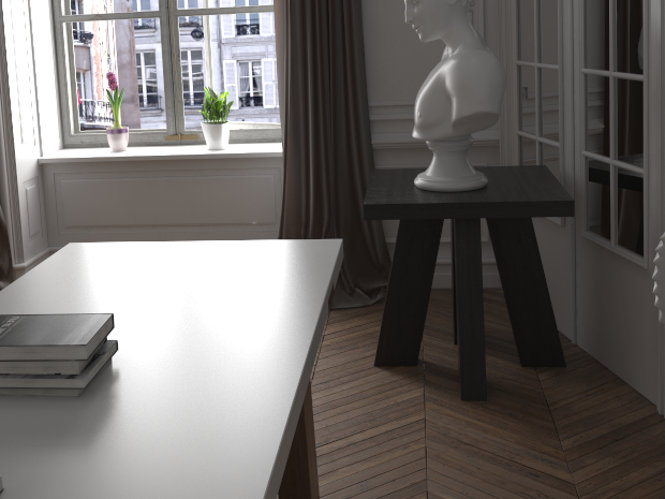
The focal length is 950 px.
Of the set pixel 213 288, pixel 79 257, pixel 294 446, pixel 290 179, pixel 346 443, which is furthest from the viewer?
pixel 290 179

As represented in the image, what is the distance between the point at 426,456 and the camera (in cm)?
333

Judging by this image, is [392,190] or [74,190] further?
[74,190]

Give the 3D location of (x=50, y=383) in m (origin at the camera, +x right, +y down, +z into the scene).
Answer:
(-0.54, 0.26, 1.84)

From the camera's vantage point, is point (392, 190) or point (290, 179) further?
point (290, 179)

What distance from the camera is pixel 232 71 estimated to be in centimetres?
840

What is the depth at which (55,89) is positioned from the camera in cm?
560

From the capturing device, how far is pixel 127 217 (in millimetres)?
5477

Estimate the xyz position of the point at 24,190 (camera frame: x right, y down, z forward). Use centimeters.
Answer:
(-172, -32, 521)

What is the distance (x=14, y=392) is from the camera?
1.88 meters

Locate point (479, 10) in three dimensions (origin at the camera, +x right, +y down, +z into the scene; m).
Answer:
(0.74, -1.19, 4.67)

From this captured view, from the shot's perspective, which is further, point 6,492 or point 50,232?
point 50,232

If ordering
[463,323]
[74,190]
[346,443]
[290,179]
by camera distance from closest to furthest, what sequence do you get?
1. [346,443]
2. [463,323]
3. [290,179]
4. [74,190]

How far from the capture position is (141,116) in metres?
8.47

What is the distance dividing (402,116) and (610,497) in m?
2.38

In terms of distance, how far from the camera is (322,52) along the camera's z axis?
463 cm

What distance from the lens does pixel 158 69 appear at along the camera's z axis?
839cm

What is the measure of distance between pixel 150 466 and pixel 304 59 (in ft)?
11.0

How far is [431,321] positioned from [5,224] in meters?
2.34

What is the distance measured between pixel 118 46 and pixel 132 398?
6960 millimetres

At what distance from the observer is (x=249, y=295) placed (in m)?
2.46

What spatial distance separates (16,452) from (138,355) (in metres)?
0.46

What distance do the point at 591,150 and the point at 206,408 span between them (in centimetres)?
249
